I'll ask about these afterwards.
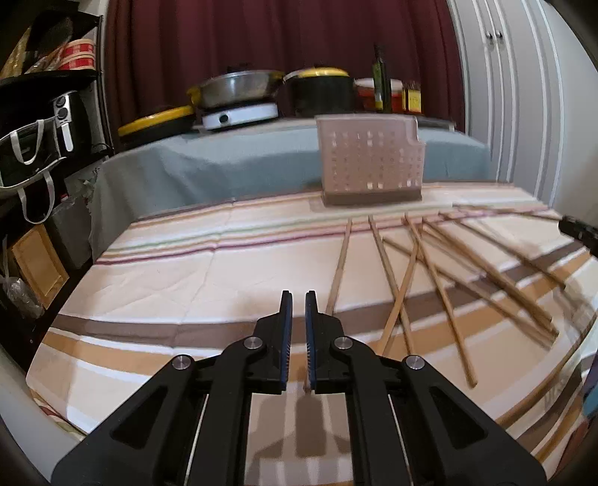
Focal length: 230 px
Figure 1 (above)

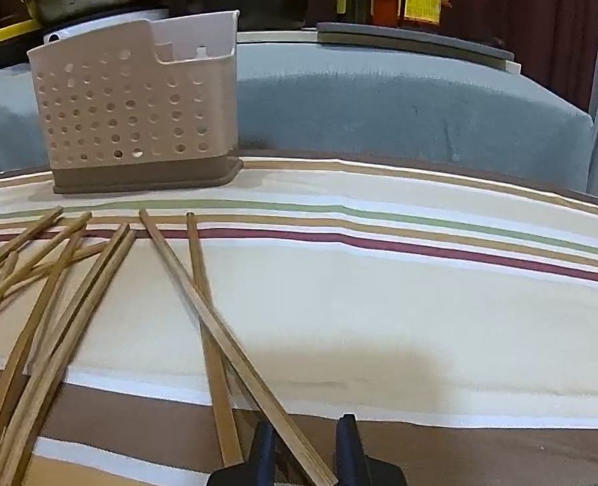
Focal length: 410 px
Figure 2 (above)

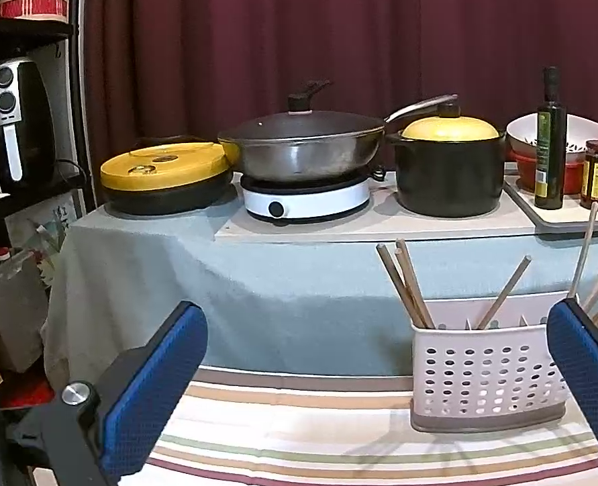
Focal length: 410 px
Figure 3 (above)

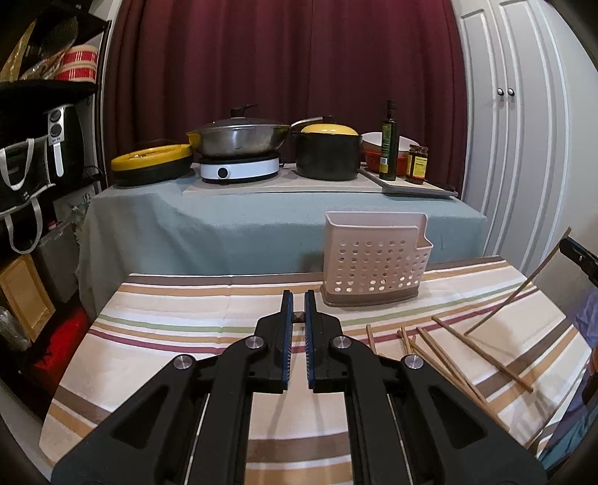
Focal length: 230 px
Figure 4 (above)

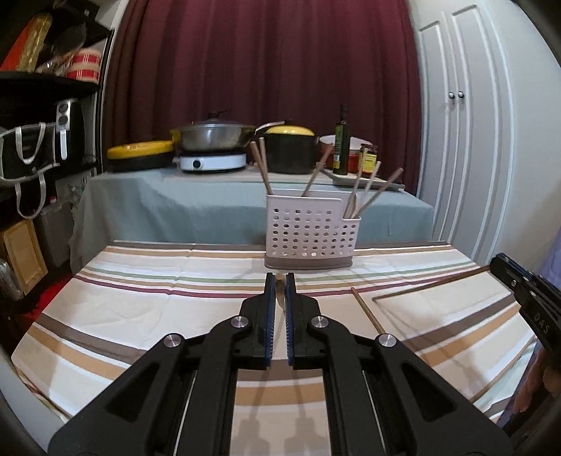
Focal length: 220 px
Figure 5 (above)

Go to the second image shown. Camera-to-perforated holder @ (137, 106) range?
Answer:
30.0 cm
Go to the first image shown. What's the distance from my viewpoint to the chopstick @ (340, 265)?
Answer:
24.7 cm
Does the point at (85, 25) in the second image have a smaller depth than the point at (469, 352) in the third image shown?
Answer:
no
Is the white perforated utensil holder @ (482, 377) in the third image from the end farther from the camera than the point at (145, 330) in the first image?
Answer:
yes
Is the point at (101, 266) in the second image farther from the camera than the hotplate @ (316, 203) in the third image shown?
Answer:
no
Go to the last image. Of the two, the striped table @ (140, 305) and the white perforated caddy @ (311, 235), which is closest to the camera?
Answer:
the striped table
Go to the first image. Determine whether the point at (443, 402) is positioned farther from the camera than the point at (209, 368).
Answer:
no
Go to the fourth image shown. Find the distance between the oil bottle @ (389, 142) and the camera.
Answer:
63.0 cm
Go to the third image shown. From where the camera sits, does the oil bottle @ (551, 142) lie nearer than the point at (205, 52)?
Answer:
yes
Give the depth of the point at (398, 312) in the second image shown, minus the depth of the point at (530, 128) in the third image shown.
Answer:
-60.5 cm
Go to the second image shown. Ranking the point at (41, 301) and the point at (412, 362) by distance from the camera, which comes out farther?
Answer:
the point at (41, 301)
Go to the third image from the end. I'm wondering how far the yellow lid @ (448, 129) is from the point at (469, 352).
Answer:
44.3 cm
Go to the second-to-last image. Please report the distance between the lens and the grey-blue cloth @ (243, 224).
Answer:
53.5 cm
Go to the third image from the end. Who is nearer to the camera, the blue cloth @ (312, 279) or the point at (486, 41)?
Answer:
the blue cloth @ (312, 279)
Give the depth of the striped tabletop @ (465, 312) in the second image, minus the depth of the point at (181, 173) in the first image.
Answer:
-34.7 cm
